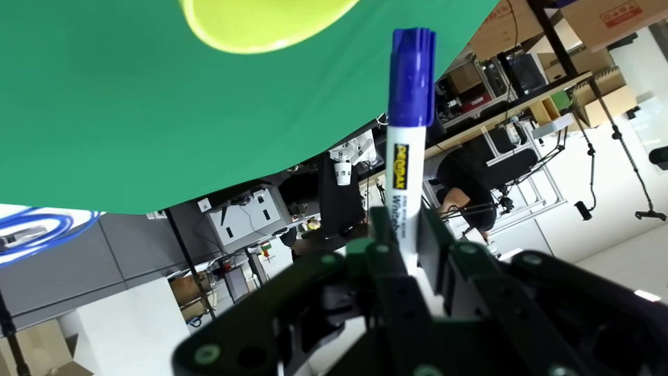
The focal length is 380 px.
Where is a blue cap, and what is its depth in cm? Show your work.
Pixel: (411, 63)
Opposite edges: (411, 126), (412, 29)
Size in pixels = sqrt((412 - 411)**2 + (126 - 29)**2) = 97 px
Real size ~ 3.6 cm
Distance = focal length * real size / size in pixels = 380 * 3.6 / 97 = 14.1 cm
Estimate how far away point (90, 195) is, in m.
0.538
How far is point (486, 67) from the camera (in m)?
4.018
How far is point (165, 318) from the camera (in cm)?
233.2
